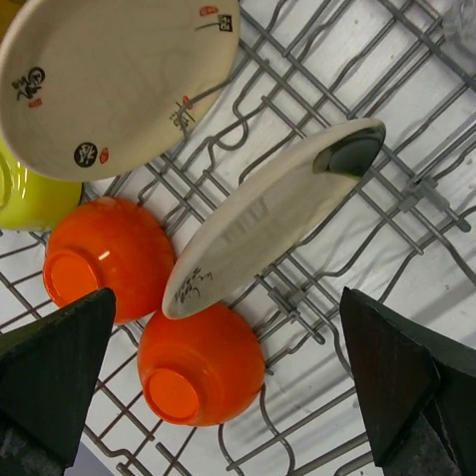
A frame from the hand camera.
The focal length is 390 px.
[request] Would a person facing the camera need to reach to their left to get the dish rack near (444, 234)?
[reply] yes
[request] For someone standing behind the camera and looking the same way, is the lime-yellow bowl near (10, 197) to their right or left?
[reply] left
